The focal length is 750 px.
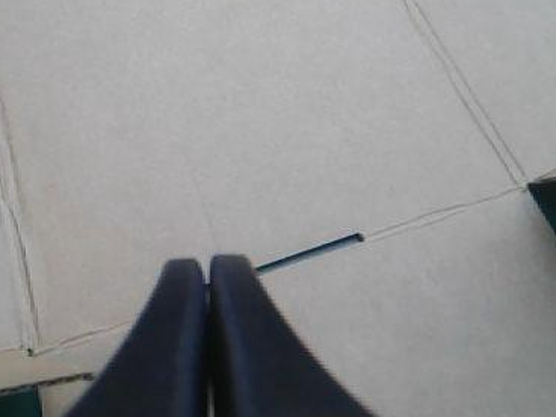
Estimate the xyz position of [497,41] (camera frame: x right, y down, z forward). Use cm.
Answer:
(8.9, -6.8, 31.1)

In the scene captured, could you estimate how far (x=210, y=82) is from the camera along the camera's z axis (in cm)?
30.6

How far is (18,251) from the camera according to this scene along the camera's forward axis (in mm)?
277

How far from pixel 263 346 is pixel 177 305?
0.015m

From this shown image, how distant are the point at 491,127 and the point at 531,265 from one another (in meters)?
0.054

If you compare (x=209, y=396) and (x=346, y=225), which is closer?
(x=209, y=396)

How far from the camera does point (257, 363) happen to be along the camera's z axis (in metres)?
0.087

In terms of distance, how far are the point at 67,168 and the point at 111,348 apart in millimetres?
74

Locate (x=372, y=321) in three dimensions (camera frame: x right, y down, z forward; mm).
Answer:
(31, 38, 267)

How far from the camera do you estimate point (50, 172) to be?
0.290 meters

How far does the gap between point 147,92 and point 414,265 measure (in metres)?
0.125

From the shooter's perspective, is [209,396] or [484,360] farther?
[484,360]

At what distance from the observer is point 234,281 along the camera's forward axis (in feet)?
0.352

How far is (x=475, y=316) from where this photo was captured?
26.7 cm

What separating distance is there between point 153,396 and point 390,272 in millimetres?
200

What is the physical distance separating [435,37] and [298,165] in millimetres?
82

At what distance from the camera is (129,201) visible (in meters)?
0.284

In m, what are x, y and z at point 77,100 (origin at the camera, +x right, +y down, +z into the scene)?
(-0.083, -0.045, 0.303)

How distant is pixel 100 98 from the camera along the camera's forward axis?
303 millimetres

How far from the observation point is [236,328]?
0.311ft
